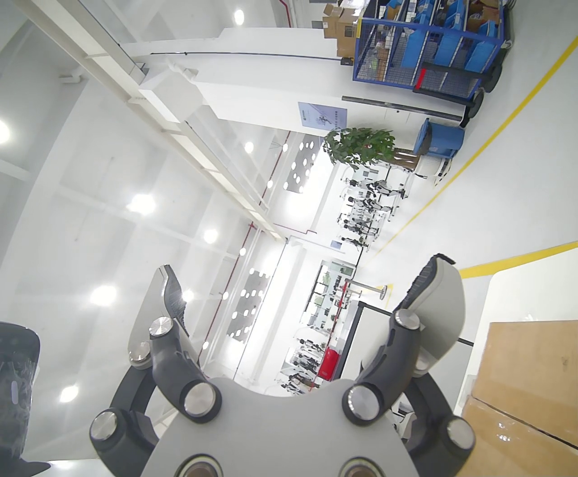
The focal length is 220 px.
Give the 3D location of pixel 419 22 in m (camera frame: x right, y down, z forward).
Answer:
(1.760, -2.840, 2.442)

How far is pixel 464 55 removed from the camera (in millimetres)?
2413

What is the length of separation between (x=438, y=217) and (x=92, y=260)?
621.9 cm

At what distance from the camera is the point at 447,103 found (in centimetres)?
287.1

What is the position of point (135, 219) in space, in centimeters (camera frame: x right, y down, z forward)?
(-331.9, -59.9, 497.7)

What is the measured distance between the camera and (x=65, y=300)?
13.453 ft

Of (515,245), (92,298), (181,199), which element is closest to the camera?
(515,245)

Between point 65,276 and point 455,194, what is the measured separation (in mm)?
6505

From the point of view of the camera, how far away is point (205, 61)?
4.097 meters

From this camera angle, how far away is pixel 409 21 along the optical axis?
2.506m

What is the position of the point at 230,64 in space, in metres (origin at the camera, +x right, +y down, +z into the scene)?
(-0.931, -3.400, 3.908)

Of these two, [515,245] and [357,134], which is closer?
[515,245]

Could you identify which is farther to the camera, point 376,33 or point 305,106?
point 305,106

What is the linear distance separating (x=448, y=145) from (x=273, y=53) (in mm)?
3293

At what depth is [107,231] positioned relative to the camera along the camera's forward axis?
4581 mm

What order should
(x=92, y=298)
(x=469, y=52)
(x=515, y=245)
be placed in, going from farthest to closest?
(x=92, y=298), (x=469, y=52), (x=515, y=245)

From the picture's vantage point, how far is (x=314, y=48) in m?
3.478

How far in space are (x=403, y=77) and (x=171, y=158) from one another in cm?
519.2

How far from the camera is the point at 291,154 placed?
342.77 inches

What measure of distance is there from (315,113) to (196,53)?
2914 mm

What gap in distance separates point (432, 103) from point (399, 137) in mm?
612

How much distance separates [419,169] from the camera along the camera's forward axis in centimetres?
326.3

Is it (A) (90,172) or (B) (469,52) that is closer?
(B) (469,52)
